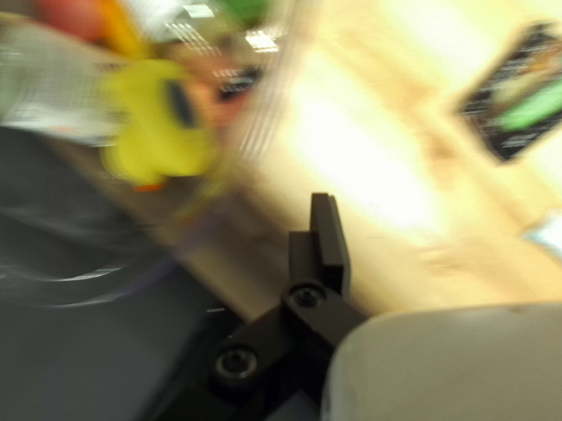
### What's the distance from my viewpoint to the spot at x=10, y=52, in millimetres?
294 millimetres.

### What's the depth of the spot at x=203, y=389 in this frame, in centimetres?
9 centimetres.

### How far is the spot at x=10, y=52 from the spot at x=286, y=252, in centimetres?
31 centimetres.

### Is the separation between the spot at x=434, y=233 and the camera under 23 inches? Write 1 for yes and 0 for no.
1

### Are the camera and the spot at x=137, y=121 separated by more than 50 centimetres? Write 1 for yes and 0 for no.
0

